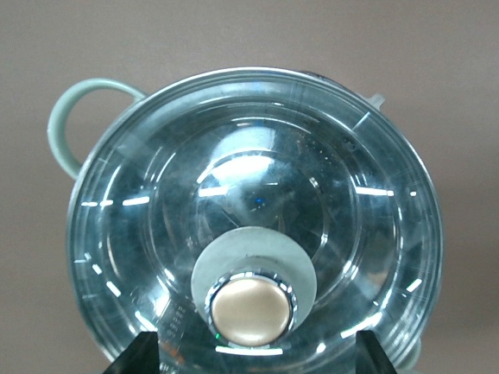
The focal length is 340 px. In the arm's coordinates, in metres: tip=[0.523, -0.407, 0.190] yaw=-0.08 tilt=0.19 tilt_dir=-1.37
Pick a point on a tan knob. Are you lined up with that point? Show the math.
Tan knob: at (251, 310)
Going straight down, the gripper lands at: (257, 336)
Offset right in the picture ≈ -0.002 m
Offset up in the picture ≈ 0.013 m
Picture right, in the arm's axes = (cos(yaw), sin(yaw)) = (cos(-0.08), sin(-0.08)) = (0.997, -0.080)
Picture up, in the arm's axes = (-sin(yaw), cos(yaw)) = (0.080, 0.997)
Move = offset right × picture right + offset up × picture up = -0.002 × (0.997, -0.080) + 0.013 × (0.080, 0.997) = (-0.001, 0.013) m
Target = tip + move = (0.523, -0.407) + (-0.001, 0.013) = (0.522, -0.394) m
Distance to move = √((-0.001)² + 0.013²) = 0.013 m
Lined up (within 0.02 m)? 0.013 < 0.02, so yes
